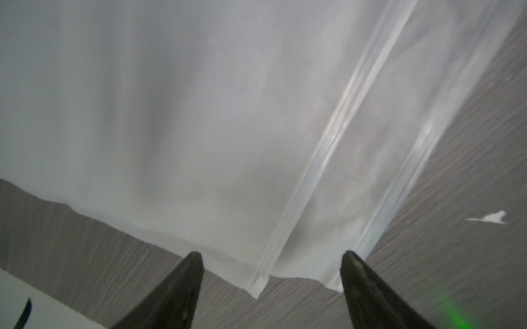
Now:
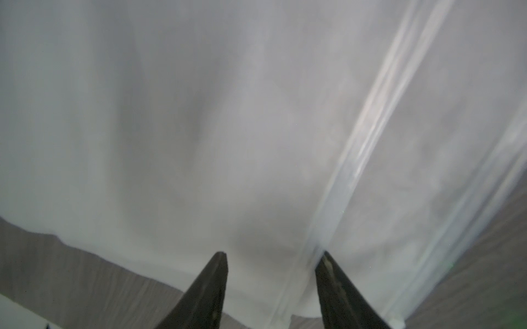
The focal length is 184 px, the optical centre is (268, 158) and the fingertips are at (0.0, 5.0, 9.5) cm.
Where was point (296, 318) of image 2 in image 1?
[274, 279]
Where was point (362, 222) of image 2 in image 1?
[326, 202]
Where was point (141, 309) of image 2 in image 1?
[139, 274]
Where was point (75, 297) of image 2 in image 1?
[73, 265]
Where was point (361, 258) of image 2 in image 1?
[324, 228]
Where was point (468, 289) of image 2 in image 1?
[394, 253]
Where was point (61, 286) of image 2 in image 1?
[61, 253]
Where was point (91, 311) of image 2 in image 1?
[88, 277]
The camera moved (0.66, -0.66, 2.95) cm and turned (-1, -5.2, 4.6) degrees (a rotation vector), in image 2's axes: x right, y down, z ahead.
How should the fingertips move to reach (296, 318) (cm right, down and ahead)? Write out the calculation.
Match in image 1: (274, 279)
Lens distortion: small
Without the rotation = (274, 279) rotated by (1, 5.2, -4.6) degrees = (300, 274)
Shift in y = 274 − 318 = -44 px
Pixels from centre = 274 − 158 = 116 px
Depth = (focal length × move down − pixels from centre × move ahead) ÷ shift = (184 × (-0.66) − 116 × 2.95) ÷ (-44) = (-121.44 − 342.2) ÷ (-44) = -463.64 ÷ (-44) = 10.5 cm
Right of the camera ≈ 1.6 cm
Down from the camera ≈ 8.6 cm
Offset = (right, down, depth) − fingertips = (1.6, 8.6, 10.5) − (0.0, 5.0, 9.5) = (1.6, 3.6, 1.0) cm
Would closing now pinch that exact spot? no
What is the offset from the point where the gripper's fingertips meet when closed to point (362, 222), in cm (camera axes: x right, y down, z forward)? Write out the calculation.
Match in image 1: (326, 202)
Lens distortion: small
Without the rotation = (326, 202) rotated by (1, 5.2, -4.6) degrees = (348, 194)
Shift in y = 194 − 222 = -28 px
Pixels from centre = 194 − 158 = 36 px
Depth = (focal length × move down − pixels from centre × move ahead) ÷ shift = (184 × (-0.66) − 36 × 2.95) ÷ (-28) = (-121.44 − 106.2) ÷ (-28) = -227.64 ÷ (-28) = 8.1 cm
Right of the camera = (x − centre x) × depth ÷ focal length = (362 − 268) × 8.1 ÷ 184 = 4.1 cm
Down from the camera = (y − centre y) × depth ÷ focal length = (222 − 158) × 8.1 ÷ 184 = 2.8 cm
Offset = (right, down, depth) − fingertips = (4.1, 2.8, 8.1) − (0.0, 5.0, 9.5) = (4.1, -2.2, -1.4) cm
Would closing now pinch that exact spot? no
